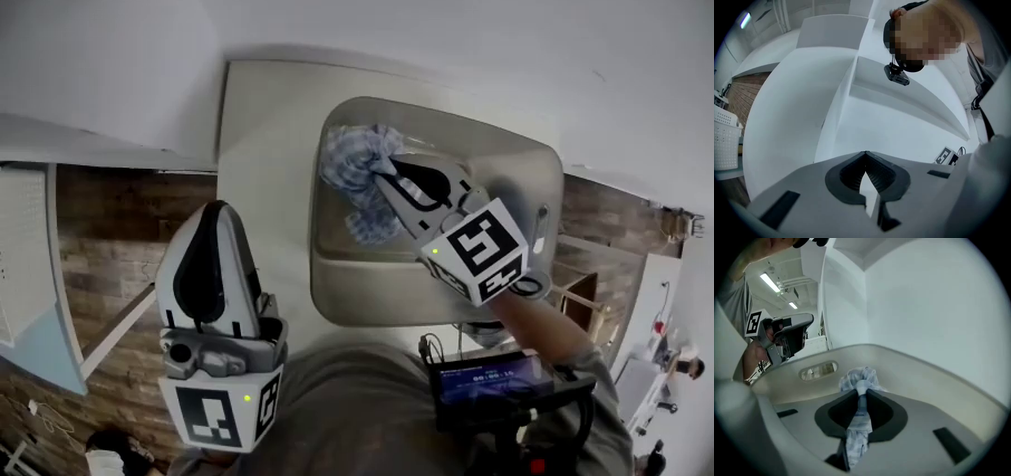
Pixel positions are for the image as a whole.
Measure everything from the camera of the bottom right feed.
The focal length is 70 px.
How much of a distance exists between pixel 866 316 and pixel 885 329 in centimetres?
13.3

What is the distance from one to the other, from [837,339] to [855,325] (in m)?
0.10

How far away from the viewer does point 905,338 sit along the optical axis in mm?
201

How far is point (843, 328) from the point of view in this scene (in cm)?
28.2

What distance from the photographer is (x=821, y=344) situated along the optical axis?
2.060 ft

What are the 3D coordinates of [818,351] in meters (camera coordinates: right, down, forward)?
(-0.436, -0.042, 0.628)

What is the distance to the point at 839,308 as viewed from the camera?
246mm

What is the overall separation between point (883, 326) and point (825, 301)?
0.25m

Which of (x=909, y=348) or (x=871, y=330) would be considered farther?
(x=871, y=330)

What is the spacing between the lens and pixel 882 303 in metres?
0.23

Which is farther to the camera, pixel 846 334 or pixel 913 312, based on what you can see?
pixel 846 334

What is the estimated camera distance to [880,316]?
10.10 inches

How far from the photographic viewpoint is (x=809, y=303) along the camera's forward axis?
322.2 cm

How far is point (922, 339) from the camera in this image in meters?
0.16

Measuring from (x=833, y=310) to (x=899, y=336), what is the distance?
26.9cm

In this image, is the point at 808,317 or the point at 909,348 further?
the point at 909,348

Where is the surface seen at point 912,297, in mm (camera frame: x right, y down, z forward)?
(139, -161, 136)
